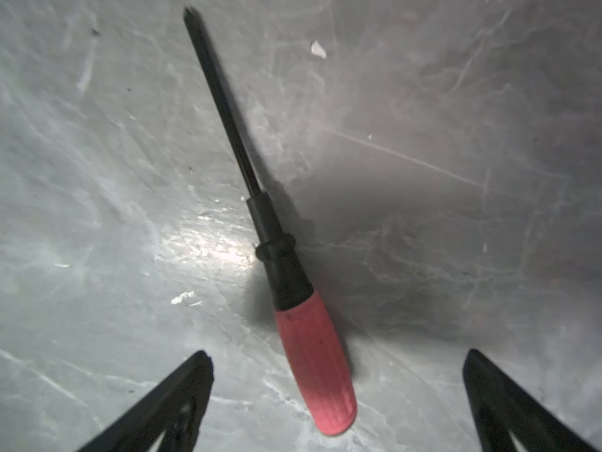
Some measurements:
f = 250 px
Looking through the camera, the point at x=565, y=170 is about 3.5 inches away.
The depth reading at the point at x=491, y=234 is 3.9 inches.
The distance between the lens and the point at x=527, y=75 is 3.3 inches.
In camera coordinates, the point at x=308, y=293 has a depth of 4.0 inches.
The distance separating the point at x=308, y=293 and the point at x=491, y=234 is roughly 3.1 inches.
